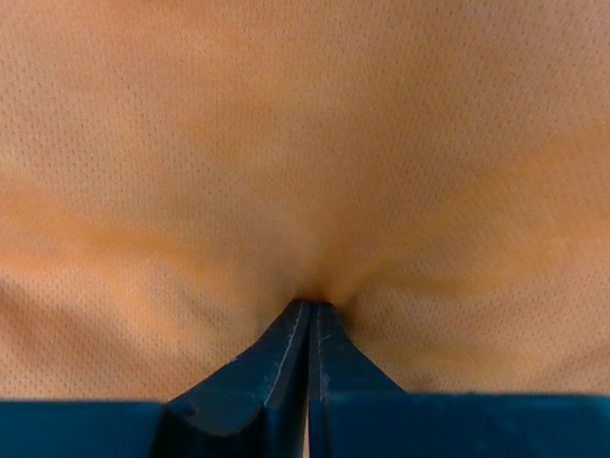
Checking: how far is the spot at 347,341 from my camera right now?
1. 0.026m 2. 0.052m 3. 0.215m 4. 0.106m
4

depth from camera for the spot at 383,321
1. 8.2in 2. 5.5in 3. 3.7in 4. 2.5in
2

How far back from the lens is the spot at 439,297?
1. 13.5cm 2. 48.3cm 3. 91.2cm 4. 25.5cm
1

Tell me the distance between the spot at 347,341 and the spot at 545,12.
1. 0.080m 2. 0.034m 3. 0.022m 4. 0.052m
1

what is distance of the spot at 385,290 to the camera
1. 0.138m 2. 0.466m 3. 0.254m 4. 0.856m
1

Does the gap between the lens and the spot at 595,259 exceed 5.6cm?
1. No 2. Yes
2

